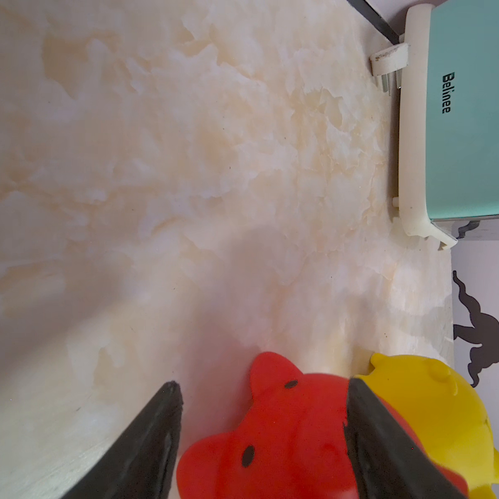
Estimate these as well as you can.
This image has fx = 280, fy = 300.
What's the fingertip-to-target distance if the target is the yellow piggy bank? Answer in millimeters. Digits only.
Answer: 202
